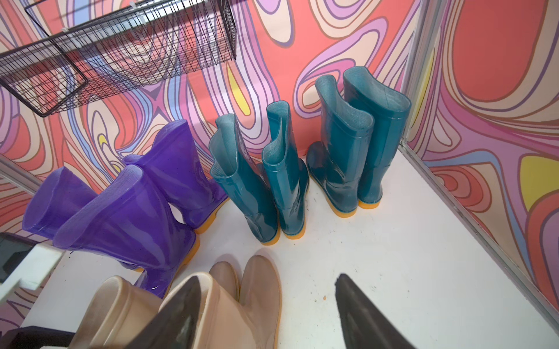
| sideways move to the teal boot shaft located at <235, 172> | left by 5.2 centimetres |
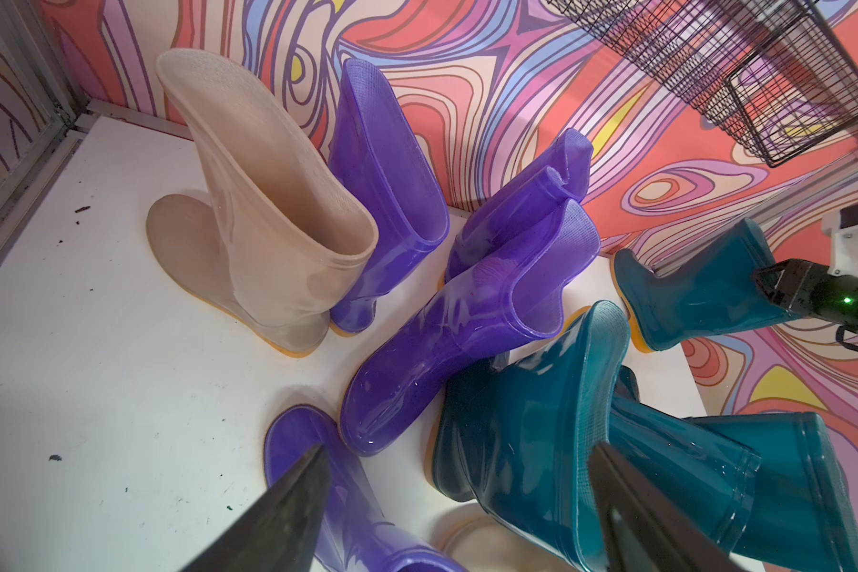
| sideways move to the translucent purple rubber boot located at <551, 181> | right by 9.1 centimetres |
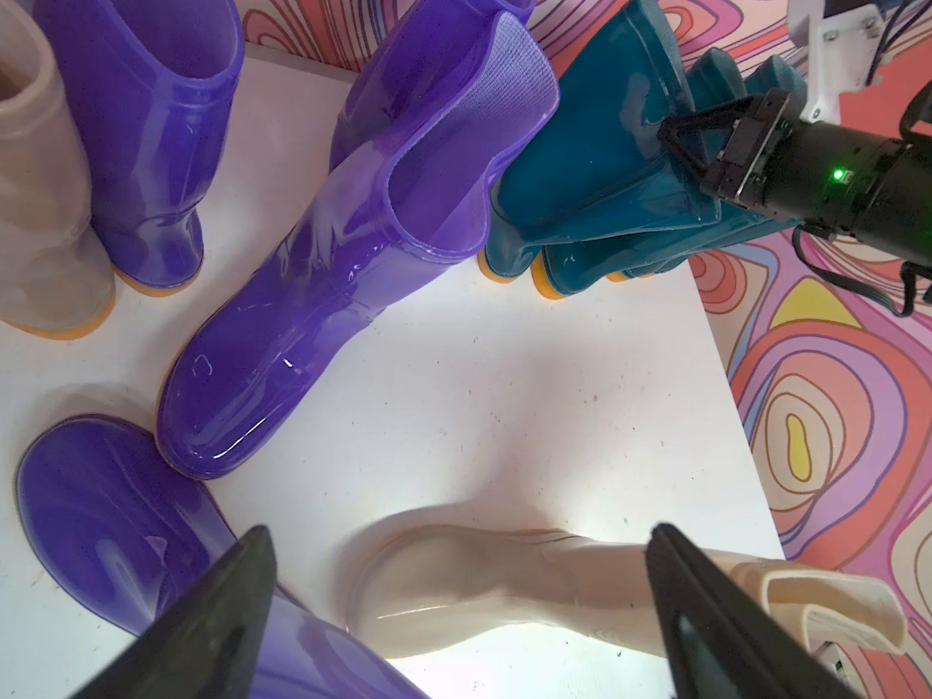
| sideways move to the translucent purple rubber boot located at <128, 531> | left by 19.3 centimetres |
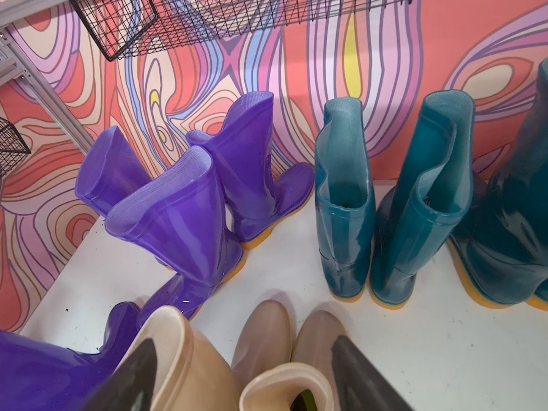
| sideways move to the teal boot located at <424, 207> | right by 14.7 centimetres |
